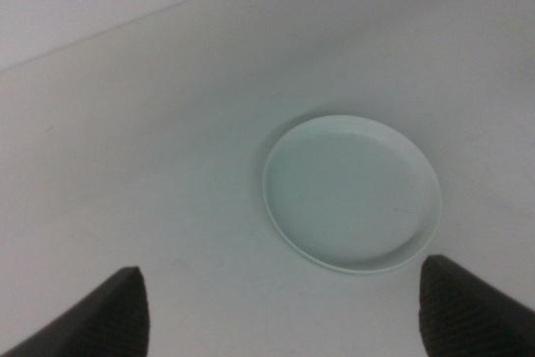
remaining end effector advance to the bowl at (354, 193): 13.8 inches
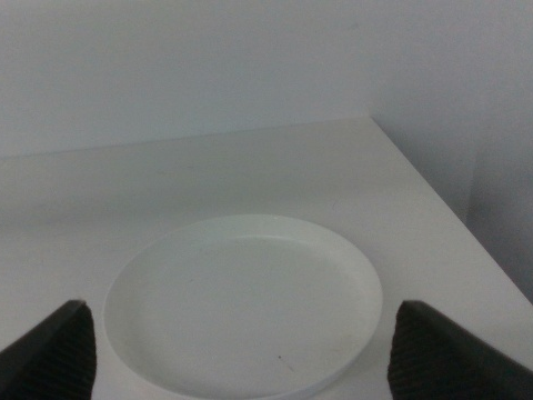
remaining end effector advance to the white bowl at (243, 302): 8.3 inches
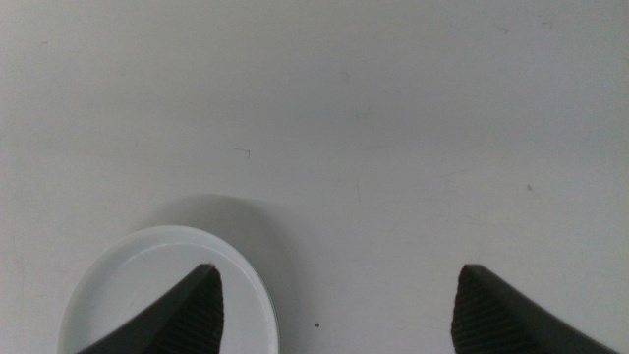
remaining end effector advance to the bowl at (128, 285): 8.9 inches
